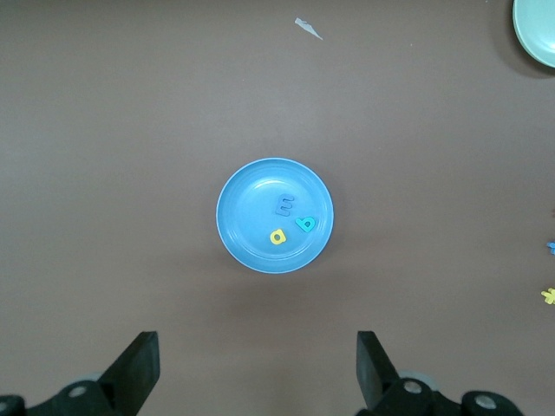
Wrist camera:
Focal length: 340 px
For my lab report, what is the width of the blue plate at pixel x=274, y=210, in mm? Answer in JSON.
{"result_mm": 197}
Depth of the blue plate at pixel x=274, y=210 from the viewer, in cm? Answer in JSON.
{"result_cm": 58.4}
